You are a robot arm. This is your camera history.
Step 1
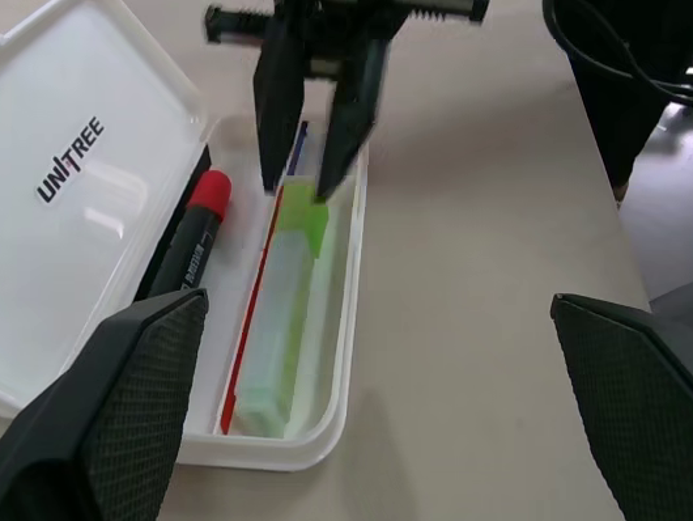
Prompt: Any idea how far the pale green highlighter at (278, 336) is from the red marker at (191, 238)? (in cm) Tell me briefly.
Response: roughly 7.0 cm

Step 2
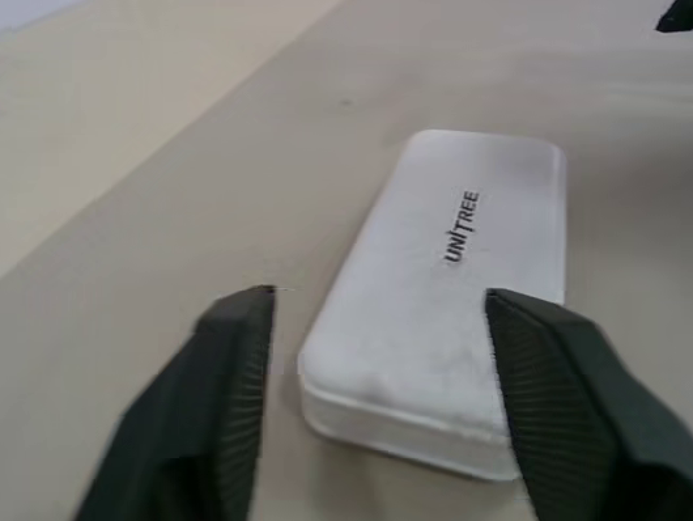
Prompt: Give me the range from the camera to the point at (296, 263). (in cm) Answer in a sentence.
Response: It's 25.7 cm away.

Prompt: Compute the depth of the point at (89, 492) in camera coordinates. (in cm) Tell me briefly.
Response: Maybe 6.1 cm.

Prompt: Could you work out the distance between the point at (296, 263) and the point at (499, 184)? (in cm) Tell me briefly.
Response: Straight line: 10.6 cm.

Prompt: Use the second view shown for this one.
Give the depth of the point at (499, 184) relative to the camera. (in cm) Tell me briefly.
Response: Maybe 25.0 cm.

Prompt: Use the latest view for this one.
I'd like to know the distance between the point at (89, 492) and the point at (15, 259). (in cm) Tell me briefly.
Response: approx 29.2 cm

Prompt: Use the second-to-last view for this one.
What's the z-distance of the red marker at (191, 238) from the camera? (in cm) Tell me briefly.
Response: Depth: 23.8 cm.

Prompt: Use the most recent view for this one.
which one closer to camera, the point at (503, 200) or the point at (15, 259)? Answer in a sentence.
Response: The point at (503, 200) is in front.

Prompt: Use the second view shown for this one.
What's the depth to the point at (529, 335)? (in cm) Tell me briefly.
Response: Somewhere near 8.0 cm.

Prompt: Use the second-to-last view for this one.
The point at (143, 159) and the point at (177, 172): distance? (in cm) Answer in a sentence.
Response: It comes to 2.0 cm.

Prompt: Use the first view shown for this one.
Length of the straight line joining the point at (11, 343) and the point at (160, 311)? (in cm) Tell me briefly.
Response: Best guess: 13.4 cm.

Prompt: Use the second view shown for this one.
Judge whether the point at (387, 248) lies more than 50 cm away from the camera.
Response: No.

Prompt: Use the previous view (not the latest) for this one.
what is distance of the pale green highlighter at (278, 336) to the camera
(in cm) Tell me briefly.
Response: About 20.3 cm.

